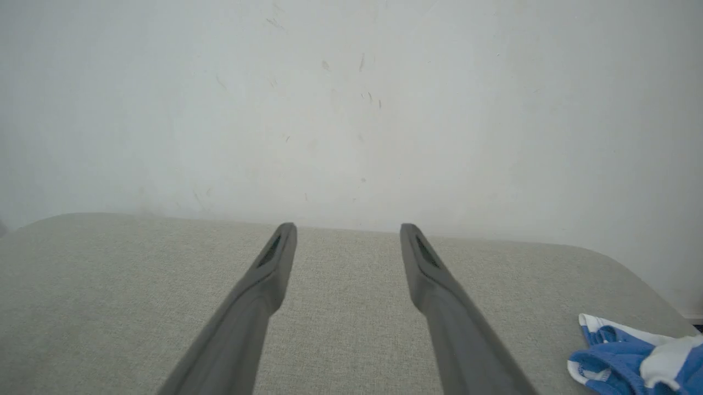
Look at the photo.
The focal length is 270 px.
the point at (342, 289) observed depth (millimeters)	328
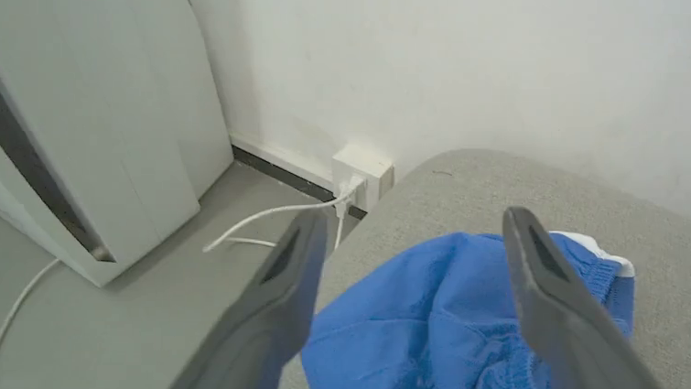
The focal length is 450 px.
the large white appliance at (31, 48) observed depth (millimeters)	529
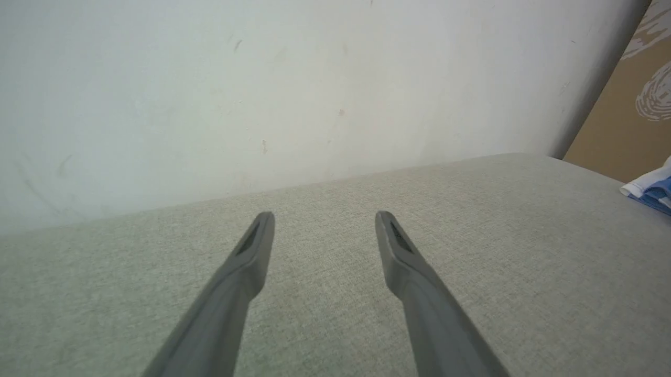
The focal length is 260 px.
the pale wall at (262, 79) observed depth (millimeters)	330
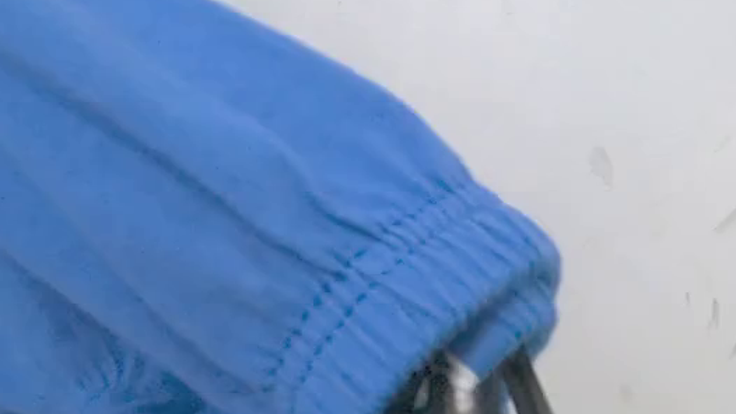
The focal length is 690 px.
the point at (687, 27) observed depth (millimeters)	258
